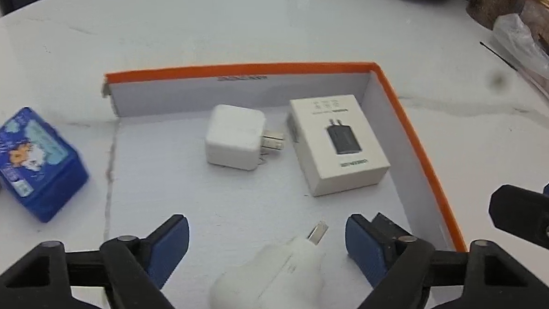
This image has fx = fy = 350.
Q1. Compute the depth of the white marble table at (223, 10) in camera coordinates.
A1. 0.406 m

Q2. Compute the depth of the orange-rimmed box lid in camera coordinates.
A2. 0.235 m

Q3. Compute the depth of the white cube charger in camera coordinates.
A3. 0.245 m

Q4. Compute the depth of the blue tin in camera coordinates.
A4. 0.211 m

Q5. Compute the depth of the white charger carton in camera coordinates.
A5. 0.251 m

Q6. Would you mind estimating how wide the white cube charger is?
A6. 0.058 m

